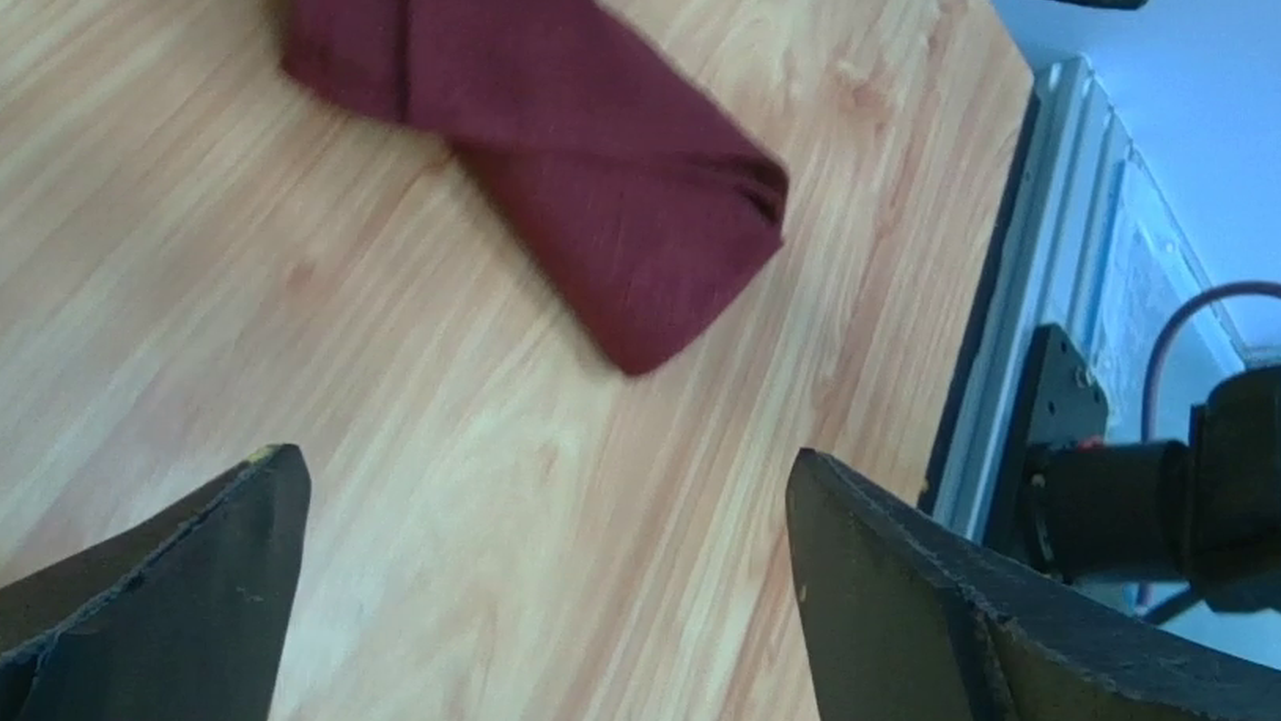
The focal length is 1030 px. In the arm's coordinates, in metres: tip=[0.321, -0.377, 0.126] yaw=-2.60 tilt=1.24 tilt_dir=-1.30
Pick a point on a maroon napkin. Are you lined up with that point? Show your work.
Maroon napkin: pixel (455, 38)
Spot straight below the gripper: (240, 531)
Offset right in the image ~ 0.035 m
Offset up in the image ~ 0.130 m
Image right, in the arm's axes = (cos(yaw), sin(yaw)) = (cos(-2.60), sin(-2.60)) = (-0.857, -0.516)
Image up, in the arm's axes = (-sin(yaw), cos(yaw)) = (0.516, -0.857)
Move = offset right * image right + offset up * image up = 0.035 * (-0.857, -0.516) + 0.130 * (0.516, -0.857) = (0.037, -0.129) m
Goal = tip + move = (0.321, -0.377) + (0.037, -0.129) = (0.358, -0.506) m
Distance to move = sqrt(0.037**2 + (-0.129)**2) = 0.134 m
Lined up (within 0.02 m)? 0.134 >= 0.02, so no
